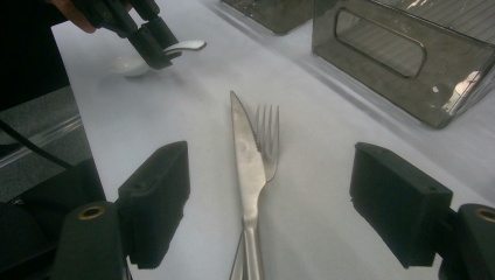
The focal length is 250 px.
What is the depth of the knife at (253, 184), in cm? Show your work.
Real size ≈ 1.7 cm
Endpoints: (239, 186), (263, 183)
Apparent size = sqrt((263 - 239)^2 + (186 - 183)^2) = 24 px
Depth = focal length * real size / apparent size = 250 * 1.7 / 24 = 17.7 cm
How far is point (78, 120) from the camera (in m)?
1.197
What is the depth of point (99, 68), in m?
0.317
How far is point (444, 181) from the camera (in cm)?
17.7
